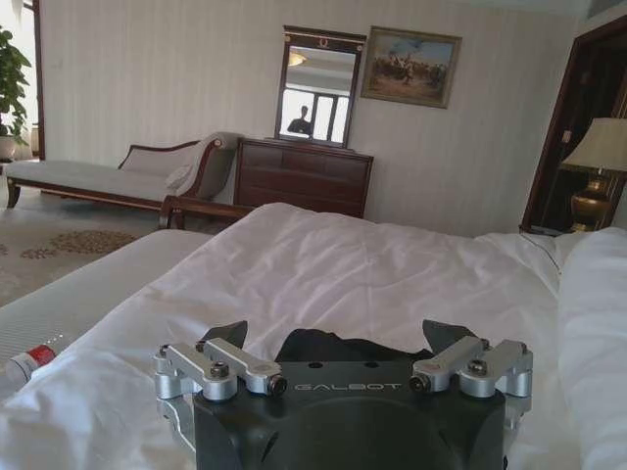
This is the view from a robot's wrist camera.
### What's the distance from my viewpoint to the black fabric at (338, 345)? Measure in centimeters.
56.9 centimeters

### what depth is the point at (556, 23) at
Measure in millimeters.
3232 millimeters

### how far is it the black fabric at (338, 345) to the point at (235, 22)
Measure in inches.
142.0 inches

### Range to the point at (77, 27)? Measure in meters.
3.515 meters

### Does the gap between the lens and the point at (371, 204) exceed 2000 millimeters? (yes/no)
yes

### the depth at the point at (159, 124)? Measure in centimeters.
368.6 centimeters

